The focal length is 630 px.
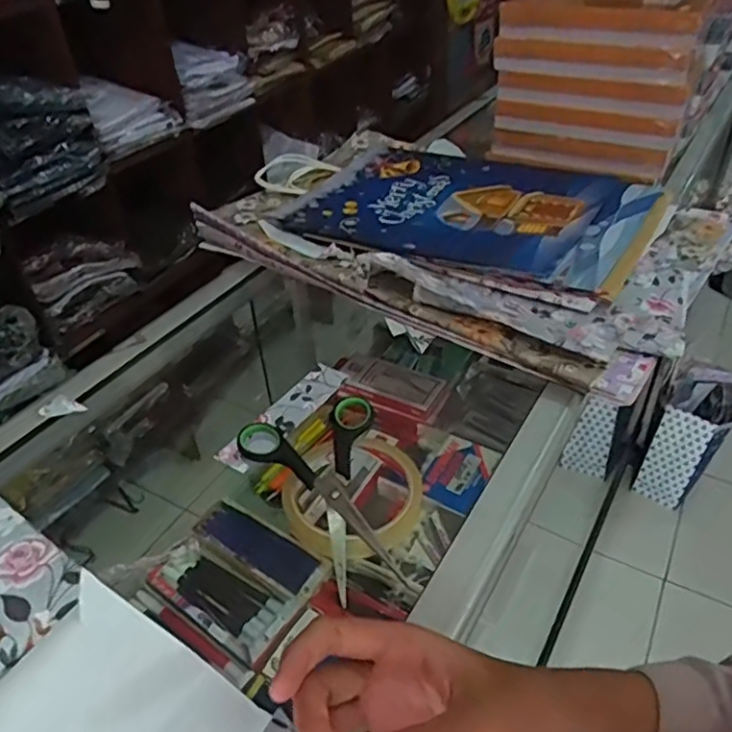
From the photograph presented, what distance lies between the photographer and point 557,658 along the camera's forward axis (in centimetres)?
164.0

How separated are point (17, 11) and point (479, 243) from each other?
935mm

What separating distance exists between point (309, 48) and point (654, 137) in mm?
1198

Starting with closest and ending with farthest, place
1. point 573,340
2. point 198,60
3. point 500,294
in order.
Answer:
point 573,340 → point 500,294 → point 198,60

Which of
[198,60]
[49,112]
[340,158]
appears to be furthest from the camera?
[198,60]

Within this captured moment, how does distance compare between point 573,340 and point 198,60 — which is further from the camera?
point 198,60

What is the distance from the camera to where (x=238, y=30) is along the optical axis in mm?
1442

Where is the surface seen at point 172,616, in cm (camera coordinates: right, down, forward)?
(-18.3, 23.7, 59.2)

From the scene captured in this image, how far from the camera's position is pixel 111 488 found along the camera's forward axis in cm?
170.4

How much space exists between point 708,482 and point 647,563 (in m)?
0.280

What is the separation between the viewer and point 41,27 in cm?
108.0

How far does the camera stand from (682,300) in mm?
550

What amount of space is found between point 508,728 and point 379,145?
72.6cm

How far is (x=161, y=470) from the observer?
1744 millimetres

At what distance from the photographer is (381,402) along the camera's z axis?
0.748 meters

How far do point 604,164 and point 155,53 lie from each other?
1.028m

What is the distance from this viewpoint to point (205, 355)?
1691 mm

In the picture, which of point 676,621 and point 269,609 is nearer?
point 269,609

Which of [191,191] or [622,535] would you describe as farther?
[622,535]

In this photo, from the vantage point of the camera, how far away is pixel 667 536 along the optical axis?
1.707m

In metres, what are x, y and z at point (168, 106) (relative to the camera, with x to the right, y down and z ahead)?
(-0.419, -0.552, 1.327)

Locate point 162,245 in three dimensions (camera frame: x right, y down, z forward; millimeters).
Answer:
(-467, -277, 1438)

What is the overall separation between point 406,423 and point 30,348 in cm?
85.7
